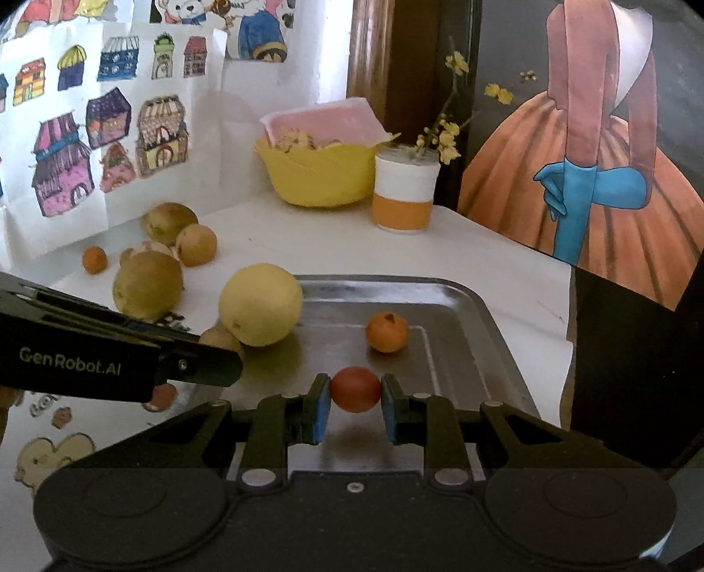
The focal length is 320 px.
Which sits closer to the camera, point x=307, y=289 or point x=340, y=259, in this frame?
Point x=307, y=289.

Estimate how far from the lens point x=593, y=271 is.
57.6 centimeters.

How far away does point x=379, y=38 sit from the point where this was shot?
41.2 centimeters.

